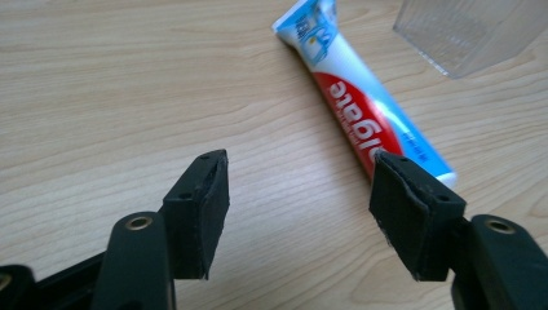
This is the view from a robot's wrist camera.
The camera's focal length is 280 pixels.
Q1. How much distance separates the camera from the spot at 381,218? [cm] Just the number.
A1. 9.2

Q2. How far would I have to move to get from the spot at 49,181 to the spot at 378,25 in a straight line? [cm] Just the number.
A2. 28.5

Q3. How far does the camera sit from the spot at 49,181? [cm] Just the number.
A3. 14.7

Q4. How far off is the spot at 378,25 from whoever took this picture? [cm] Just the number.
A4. 26.7

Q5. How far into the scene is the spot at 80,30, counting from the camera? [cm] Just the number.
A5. 21.4

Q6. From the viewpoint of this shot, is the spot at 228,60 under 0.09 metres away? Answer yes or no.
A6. No.

